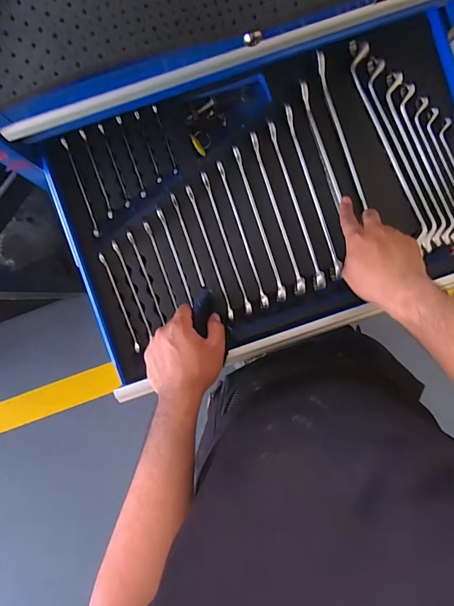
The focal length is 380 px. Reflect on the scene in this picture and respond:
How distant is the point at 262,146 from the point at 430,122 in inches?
9.85

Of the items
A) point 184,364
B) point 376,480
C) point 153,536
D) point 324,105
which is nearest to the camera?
point 376,480

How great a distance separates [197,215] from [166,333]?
0.585 ft

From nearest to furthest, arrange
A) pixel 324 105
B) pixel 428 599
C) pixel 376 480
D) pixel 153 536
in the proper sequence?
pixel 428 599 < pixel 376 480 < pixel 153 536 < pixel 324 105

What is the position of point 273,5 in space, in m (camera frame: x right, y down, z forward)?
(0.047, -0.301, 0.382)

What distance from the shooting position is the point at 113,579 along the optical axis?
0.35m

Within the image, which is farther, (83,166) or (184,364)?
(83,166)

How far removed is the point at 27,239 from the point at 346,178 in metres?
1.14

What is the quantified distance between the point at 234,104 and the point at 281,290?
28.6cm

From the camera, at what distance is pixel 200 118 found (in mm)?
557

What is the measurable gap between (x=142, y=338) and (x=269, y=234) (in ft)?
0.77

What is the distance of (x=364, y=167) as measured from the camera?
537mm

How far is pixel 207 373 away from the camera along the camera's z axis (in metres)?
0.47

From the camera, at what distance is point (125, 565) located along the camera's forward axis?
35.1cm

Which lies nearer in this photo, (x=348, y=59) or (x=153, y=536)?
(x=153, y=536)

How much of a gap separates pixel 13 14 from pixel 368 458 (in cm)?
50.6

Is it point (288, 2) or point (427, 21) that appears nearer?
point (288, 2)

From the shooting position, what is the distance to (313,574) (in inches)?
7.90

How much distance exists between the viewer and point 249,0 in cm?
37.9

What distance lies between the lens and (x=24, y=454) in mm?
1486

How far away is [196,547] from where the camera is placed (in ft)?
0.82

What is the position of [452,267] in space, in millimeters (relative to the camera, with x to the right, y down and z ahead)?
(340, -54, 570)

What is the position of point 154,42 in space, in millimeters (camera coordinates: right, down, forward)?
(-70, -251, 365)
